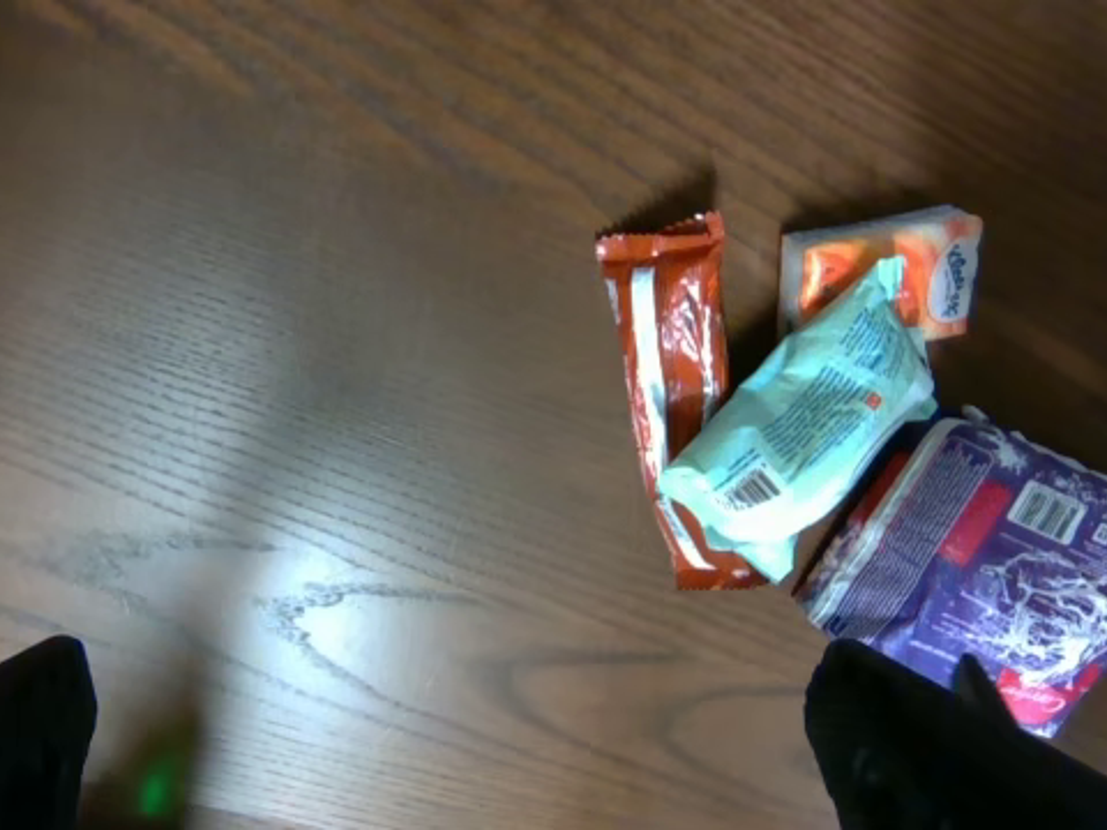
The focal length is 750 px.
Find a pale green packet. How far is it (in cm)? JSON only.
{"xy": [762, 473], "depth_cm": 29.0}
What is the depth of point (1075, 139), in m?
0.32
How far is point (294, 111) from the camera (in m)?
0.28
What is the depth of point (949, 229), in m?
0.29
